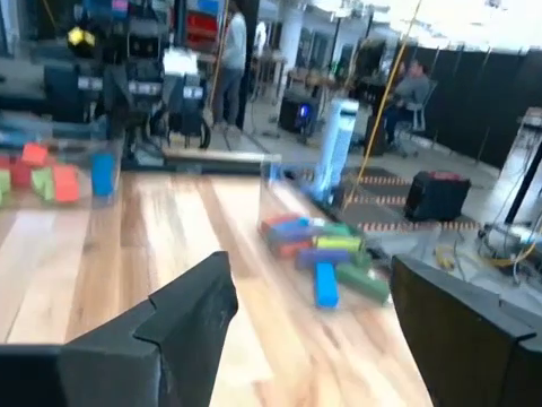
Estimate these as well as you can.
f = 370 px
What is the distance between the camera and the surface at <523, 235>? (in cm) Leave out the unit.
308.7
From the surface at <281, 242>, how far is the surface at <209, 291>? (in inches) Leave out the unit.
17.4
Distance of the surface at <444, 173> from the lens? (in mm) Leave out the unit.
3307
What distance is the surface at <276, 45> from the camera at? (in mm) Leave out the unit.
5516
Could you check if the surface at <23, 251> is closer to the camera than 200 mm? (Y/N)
N
